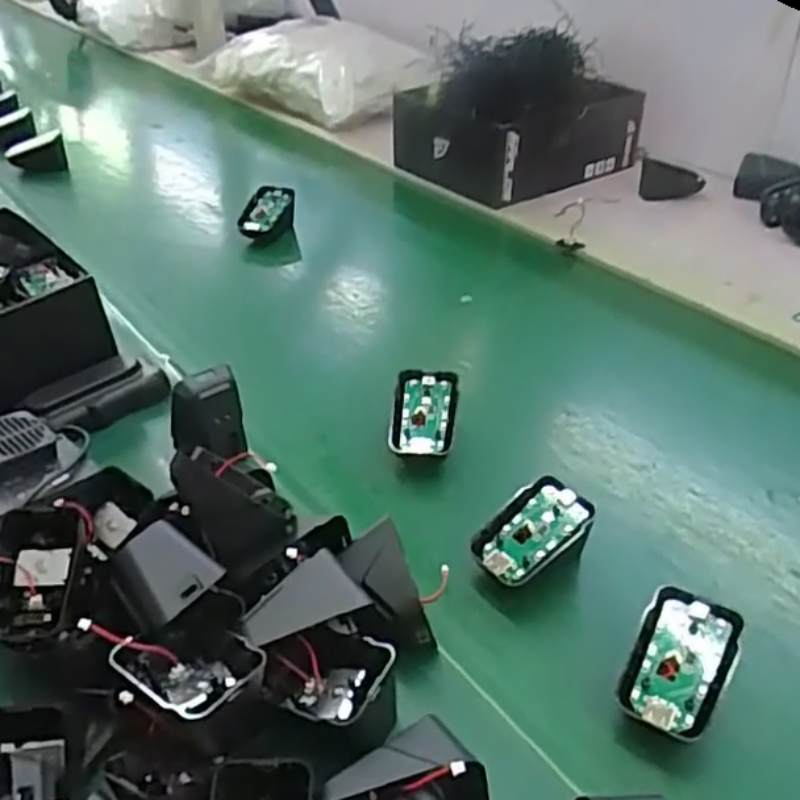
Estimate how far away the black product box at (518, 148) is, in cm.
98.0
